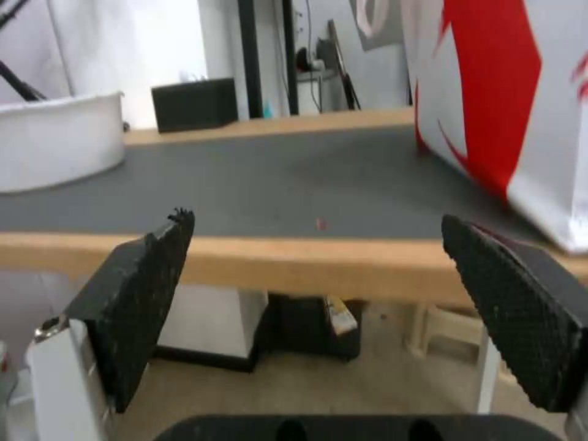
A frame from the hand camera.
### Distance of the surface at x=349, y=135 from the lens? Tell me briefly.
54.7 cm.

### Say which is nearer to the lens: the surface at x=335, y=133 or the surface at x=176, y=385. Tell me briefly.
The surface at x=335, y=133 is nearer the lens.

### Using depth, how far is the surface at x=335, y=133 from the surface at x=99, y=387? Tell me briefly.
Looks like 53.9 cm.

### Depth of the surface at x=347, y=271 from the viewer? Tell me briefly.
Roughly 21.9 cm from the viewpoint.

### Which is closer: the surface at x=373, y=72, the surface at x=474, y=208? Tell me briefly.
That's the surface at x=474, y=208.

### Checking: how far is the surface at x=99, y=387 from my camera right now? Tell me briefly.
Approximately 6.9 cm.

